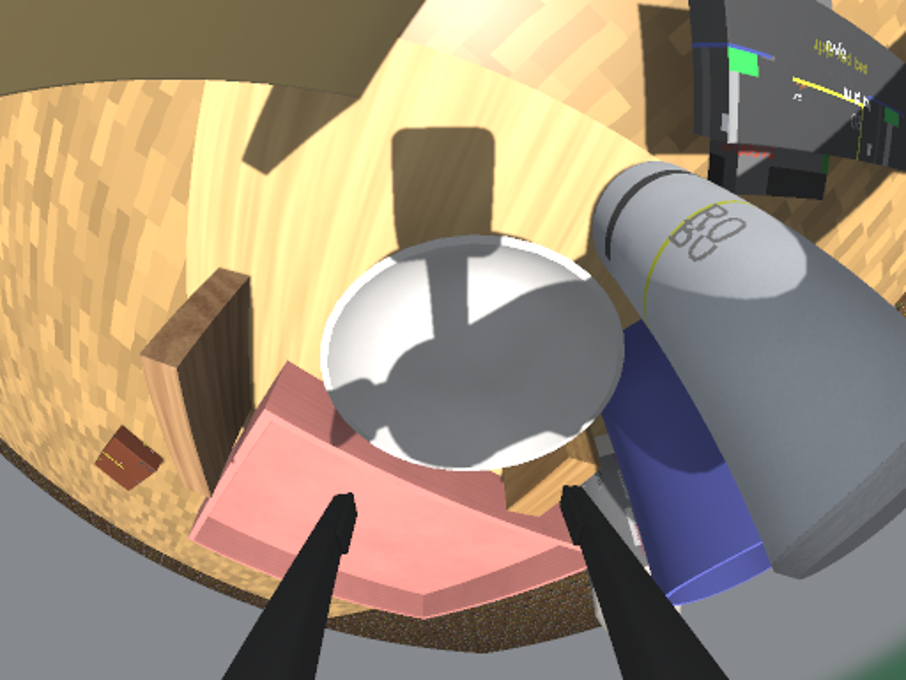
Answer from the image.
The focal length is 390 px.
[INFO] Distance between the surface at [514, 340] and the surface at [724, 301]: 10.9 centimetres
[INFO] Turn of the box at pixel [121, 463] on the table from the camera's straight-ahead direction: 56°
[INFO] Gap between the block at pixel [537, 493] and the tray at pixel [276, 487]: 0.8 centimetres
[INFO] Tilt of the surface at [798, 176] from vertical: 90°
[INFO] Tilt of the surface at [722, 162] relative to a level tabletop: 90°
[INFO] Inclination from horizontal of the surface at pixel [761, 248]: 90°
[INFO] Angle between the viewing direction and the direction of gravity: 37°
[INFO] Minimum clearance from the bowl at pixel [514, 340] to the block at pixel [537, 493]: 0.6 centimetres
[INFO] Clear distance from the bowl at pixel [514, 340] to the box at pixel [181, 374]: 4.2 centimetres
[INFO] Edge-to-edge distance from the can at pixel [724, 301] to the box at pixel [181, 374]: 14.4 centimetres
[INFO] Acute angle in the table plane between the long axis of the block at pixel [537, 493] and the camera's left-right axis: 64°
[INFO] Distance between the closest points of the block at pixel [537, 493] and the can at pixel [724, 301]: 8.4 centimetres
